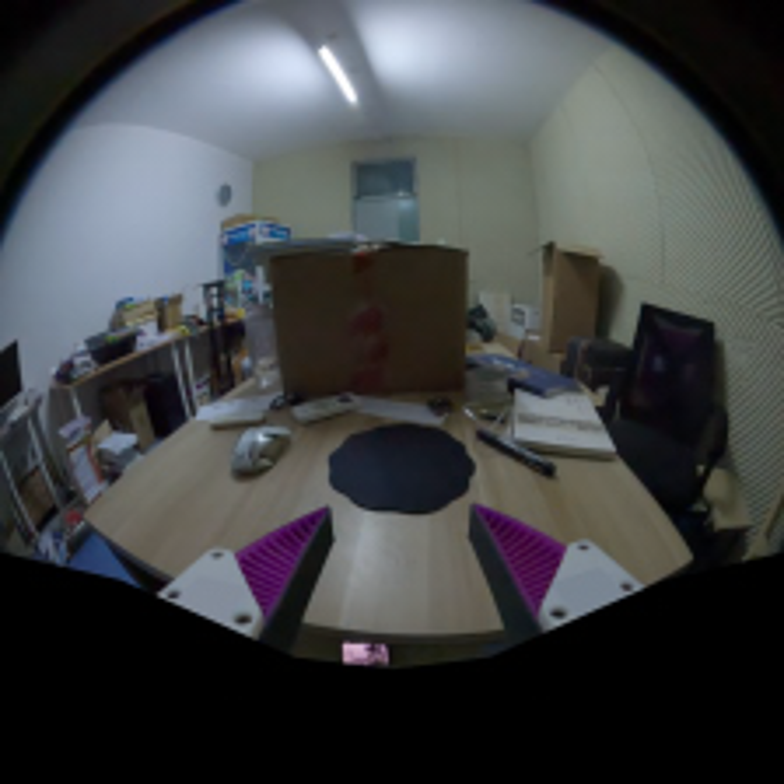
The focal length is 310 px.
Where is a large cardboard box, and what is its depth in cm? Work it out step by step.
Pixel: (390, 316)
Endpoints: (276, 325), (465, 316)
Apparent size = sqrt((465 - 276)^2 + (325 - 316)^2) = 189 px
Physical size ≈ 40.4 cm
Distance from the camera = focal length * physical size / apparent size = 310 * 40.4 / 189 = 66.3 cm
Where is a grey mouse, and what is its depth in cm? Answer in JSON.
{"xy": [257, 449], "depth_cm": 39.5}
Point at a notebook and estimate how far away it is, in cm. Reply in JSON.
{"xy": [568, 421], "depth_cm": 47.1}
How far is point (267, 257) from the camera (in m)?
0.588
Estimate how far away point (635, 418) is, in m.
1.019
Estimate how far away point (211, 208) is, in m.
2.687
